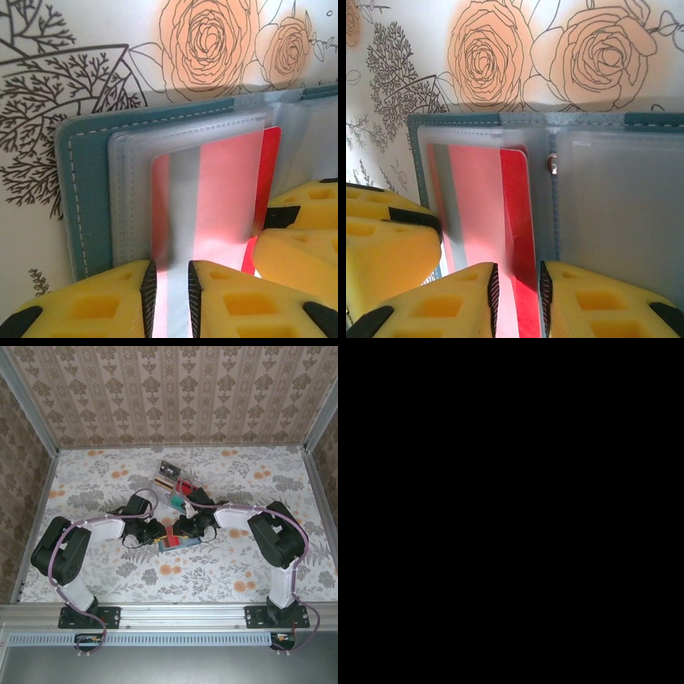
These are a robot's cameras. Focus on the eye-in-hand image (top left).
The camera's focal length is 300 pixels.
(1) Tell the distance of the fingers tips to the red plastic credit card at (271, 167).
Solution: 52 millimeters
